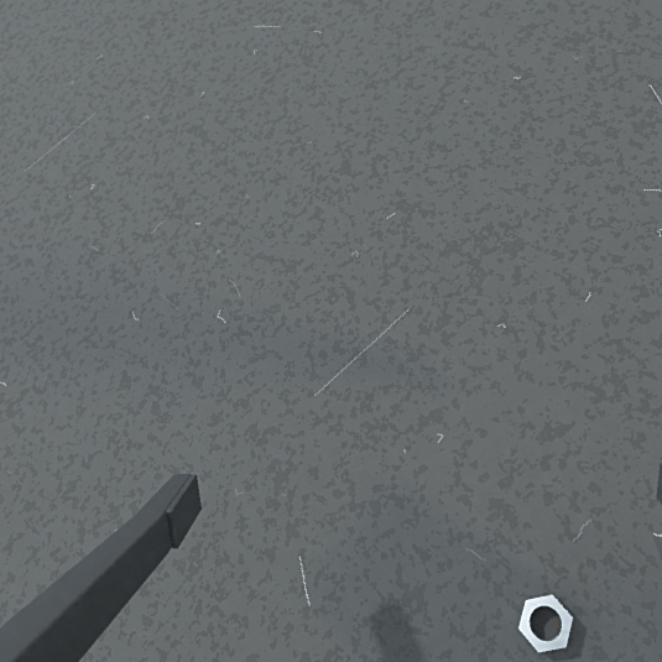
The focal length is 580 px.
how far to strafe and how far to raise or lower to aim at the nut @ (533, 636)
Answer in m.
right 0.029 metres, down 0.050 metres
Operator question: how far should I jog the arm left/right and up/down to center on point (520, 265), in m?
right 0.035 metres, up 0.037 metres
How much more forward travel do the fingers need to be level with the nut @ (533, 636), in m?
~0.008 metres
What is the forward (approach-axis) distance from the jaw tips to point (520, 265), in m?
~0.086 metres
